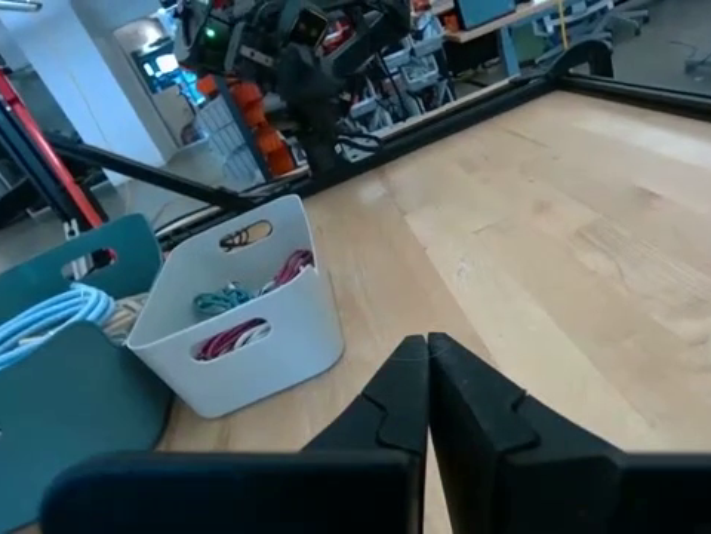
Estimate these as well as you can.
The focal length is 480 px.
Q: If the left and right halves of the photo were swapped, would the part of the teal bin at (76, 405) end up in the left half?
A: no
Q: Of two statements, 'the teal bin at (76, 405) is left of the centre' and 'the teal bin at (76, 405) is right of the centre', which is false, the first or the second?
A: the second
